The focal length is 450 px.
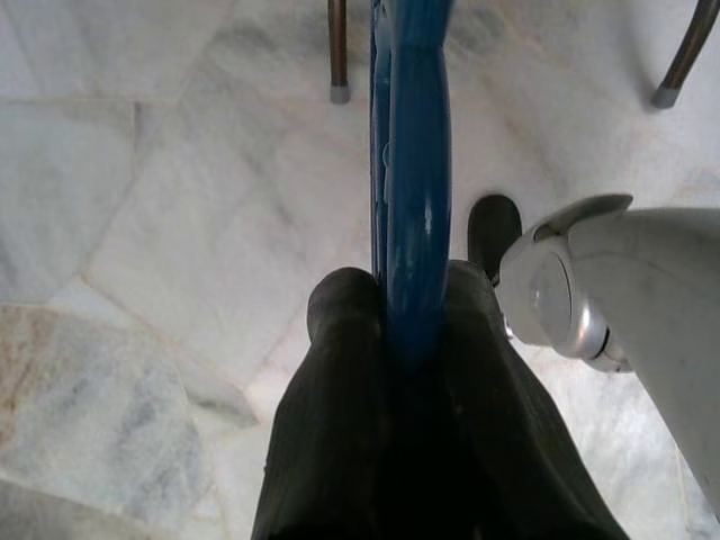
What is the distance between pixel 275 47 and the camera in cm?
59.9

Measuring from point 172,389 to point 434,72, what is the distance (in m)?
0.725

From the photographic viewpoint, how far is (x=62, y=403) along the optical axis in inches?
28.22

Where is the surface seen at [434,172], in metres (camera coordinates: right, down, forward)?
(0.010, -0.014, 0.063)

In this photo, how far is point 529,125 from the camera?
1.893 feet

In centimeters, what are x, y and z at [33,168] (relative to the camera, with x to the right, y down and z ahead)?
(-48.8, -15.8, 66.7)

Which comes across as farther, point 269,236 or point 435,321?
point 269,236

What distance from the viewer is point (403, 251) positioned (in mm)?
65

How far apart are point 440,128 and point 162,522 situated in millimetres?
852

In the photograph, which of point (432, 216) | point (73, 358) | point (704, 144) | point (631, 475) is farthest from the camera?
point (73, 358)

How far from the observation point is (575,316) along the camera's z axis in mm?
260

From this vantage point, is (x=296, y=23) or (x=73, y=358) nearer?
(x=296, y=23)

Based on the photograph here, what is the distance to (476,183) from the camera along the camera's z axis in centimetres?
59.4

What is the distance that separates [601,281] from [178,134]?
1.933ft

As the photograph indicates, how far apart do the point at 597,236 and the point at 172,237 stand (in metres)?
0.583

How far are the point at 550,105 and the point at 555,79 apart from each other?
32mm

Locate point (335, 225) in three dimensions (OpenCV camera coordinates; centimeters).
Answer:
(-3.4, -6.6, 62.5)

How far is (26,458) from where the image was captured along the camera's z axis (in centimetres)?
73.9

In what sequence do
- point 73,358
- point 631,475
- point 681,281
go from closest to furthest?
point 681,281 → point 631,475 → point 73,358

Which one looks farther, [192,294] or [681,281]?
[192,294]

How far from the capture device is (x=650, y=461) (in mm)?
623

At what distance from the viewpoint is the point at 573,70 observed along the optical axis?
563mm

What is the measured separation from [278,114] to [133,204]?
0.253 metres
